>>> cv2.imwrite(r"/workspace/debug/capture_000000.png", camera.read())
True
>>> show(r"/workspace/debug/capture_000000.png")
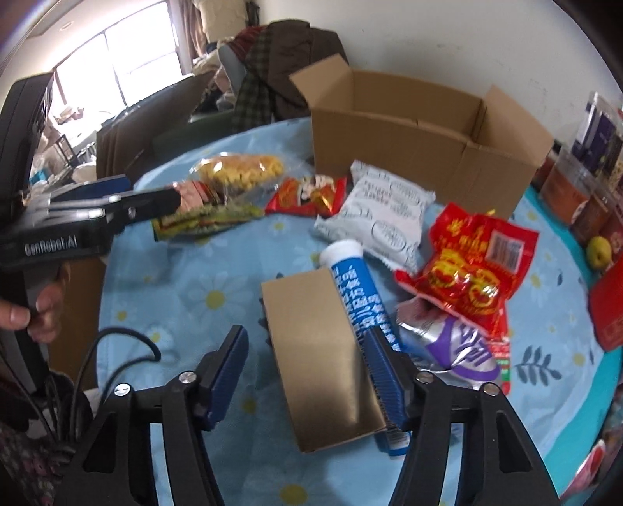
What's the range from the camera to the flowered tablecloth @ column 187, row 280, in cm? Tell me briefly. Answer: 18.7 centimetres from the camera.
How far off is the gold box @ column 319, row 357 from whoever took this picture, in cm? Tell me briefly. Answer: 11.5 centimetres from the camera.
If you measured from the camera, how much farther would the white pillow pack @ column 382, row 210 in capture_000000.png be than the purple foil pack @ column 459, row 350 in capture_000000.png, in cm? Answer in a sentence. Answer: It's 6.0 centimetres deeper.
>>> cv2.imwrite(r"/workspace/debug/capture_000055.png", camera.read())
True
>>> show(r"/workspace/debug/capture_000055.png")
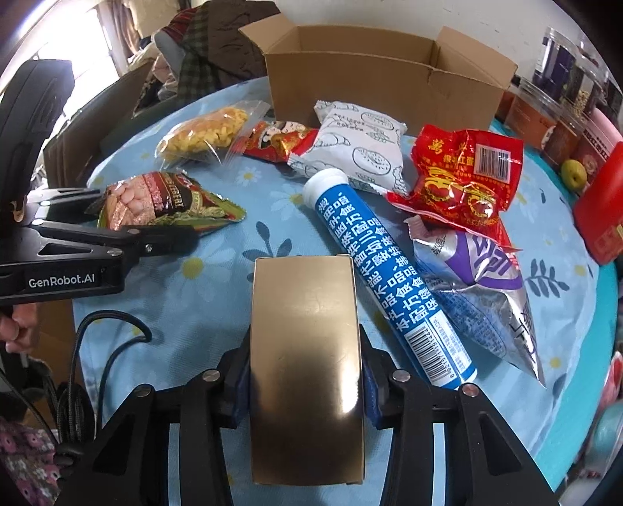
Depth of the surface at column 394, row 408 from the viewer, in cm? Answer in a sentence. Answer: It's roughly 6.6 centimetres from the lens.
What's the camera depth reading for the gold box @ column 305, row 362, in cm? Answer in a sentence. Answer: It's roughly 8.7 centimetres from the lens.
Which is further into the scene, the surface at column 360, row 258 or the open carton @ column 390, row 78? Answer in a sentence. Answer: The open carton @ column 390, row 78 is further.
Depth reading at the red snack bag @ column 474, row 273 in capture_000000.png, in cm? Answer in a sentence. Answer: It's roughly 13.4 centimetres from the lens.
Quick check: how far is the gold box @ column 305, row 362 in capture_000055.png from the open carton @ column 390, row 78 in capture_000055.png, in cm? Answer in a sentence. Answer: That's roughly 21.7 centimetres.
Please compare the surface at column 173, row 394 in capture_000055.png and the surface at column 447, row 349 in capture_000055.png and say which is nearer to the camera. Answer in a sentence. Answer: The surface at column 173, row 394 in capture_000055.png is closer.
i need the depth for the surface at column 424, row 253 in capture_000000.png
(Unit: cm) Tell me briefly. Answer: Looks like 18.9 centimetres.
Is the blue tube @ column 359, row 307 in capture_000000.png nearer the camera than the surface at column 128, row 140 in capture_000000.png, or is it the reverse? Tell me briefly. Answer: Going with the blue tube @ column 359, row 307 in capture_000000.png.
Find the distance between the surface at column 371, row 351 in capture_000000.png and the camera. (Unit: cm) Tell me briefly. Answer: Looks like 10.0 centimetres.
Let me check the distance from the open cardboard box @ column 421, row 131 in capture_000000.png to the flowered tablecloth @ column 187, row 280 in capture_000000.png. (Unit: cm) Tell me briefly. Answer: 23.5 centimetres
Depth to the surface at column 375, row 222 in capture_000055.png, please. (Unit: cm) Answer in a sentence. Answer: It's about 12.5 centimetres away.
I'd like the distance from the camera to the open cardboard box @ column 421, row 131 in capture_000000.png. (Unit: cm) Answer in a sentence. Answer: I'd say 16.2 centimetres.
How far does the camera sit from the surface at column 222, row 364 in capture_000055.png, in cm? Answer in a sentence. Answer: It's about 8.6 centimetres away.
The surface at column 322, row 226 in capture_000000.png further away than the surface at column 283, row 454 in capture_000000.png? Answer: Yes
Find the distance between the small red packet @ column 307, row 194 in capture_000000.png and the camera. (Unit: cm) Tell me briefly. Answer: Maybe 20.5 centimetres.
